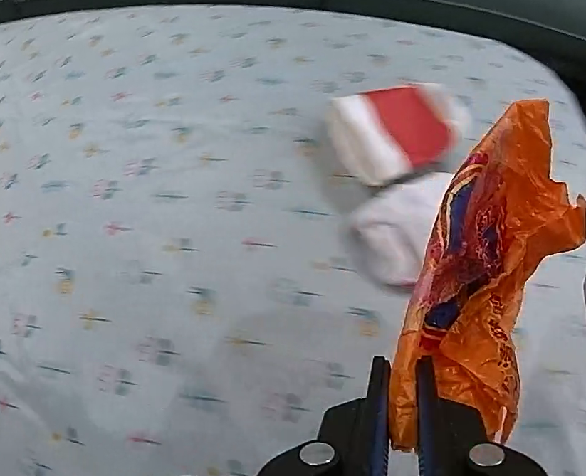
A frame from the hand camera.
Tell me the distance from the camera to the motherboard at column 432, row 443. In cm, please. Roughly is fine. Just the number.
Can't see any motherboard
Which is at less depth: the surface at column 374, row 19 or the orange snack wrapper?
orange snack wrapper
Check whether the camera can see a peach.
No
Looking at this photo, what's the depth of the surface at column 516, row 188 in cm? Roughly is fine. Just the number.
13
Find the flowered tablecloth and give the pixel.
column 80, row 220
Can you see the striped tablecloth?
No
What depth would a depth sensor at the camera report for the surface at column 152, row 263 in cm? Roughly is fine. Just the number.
26
